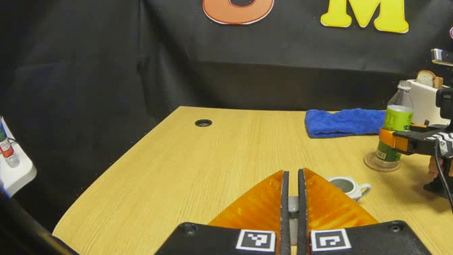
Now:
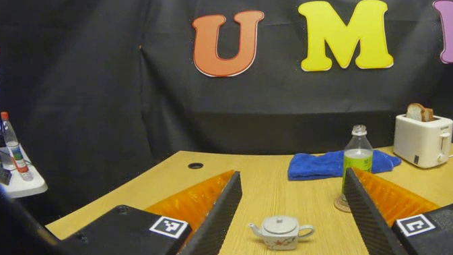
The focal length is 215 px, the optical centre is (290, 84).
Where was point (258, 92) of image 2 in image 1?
[273, 44]
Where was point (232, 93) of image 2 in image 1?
[244, 43]
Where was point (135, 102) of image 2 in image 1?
[131, 53]
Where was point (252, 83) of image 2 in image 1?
[267, 33]
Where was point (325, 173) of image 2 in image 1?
[346, 130]
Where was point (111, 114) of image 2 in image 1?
[104, 66]
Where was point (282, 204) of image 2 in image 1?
[312, 162]
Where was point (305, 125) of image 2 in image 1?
[319, 81]
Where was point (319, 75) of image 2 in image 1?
[337, 31]
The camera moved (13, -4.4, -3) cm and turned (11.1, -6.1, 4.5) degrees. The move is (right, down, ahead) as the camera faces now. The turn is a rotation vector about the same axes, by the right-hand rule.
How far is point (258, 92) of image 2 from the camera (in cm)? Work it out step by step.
In image 1: (273, 44)
Lens distortion: too large to triangulate
Depth by eye ≈ 77.7 cm
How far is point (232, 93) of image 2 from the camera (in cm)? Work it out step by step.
In image 1: (244, 43)
Lens distortion: too large to triangulate
Depth by eye ≈ 78.7 cm
